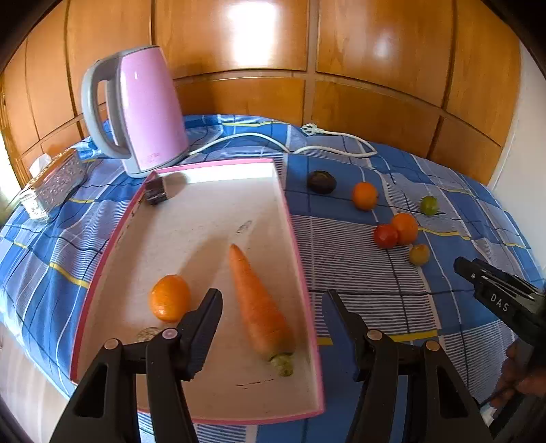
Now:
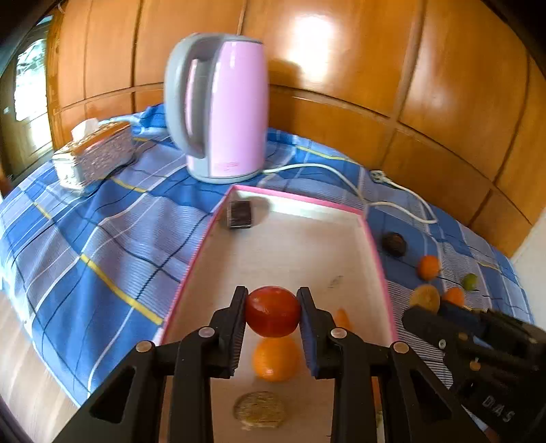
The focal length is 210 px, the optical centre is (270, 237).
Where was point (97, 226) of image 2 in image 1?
[58, 237]
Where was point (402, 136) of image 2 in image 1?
[323, 85]
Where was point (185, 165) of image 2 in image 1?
[124, 170]
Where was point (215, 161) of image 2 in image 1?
[140, 157]
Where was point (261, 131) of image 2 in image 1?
[176, 121]
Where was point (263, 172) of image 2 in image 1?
[190, 154]
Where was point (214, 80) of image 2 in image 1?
[121, 91]
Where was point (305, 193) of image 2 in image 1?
[220, 159]
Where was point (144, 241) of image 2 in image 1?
[90, 236]
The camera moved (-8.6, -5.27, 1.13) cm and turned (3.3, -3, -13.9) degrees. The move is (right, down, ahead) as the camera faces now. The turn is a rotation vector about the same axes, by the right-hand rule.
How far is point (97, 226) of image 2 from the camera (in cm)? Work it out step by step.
Match in image 1: (58, 237)
Lens distortion: too large to triangulate
Estimated depth ~ 21.3 cm
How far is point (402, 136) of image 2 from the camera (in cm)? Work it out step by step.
Match in image 1: (323, 85)
Lens distortion: too large to triangulate
Estimated depth ~ 38.3 cm
